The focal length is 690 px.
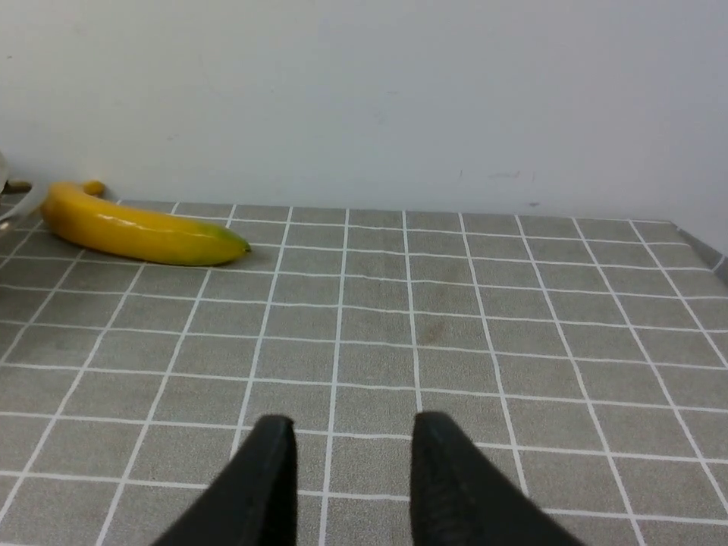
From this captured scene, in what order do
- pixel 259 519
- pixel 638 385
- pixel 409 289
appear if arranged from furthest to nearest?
pixel 409 289 > pixel 638 385 > pixel 259 519

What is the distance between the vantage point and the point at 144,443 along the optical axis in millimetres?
314

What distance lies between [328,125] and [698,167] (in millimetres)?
269

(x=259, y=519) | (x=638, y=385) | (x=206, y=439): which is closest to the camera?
(x=259, y=519)

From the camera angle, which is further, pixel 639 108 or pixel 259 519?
pixel 639 108

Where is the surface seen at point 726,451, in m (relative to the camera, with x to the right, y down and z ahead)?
(0.168, 0.083, 0.332)

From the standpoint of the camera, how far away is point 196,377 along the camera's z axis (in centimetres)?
35.5

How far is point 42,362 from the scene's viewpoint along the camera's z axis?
35.9cm

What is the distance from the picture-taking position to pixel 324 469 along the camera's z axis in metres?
0.307

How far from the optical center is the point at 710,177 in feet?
1.713

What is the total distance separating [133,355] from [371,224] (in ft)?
0.700

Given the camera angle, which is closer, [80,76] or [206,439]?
[206,439]

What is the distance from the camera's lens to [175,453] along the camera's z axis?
1.016 feet

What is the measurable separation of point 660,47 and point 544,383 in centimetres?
25.4

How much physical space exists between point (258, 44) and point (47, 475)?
1.025ft

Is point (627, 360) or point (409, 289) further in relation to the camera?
point (409, 289)

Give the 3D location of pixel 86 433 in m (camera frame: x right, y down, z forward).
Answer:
(-0.131, 0.076, 0.317)

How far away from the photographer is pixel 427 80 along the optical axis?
1.595 feet

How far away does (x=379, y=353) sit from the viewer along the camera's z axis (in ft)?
1.249

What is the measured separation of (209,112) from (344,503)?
320mm

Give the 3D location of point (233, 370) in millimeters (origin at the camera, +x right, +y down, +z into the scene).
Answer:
(-70, 52, 362)

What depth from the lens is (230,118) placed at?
50.4 cm

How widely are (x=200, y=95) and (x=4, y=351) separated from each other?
229 millimetres
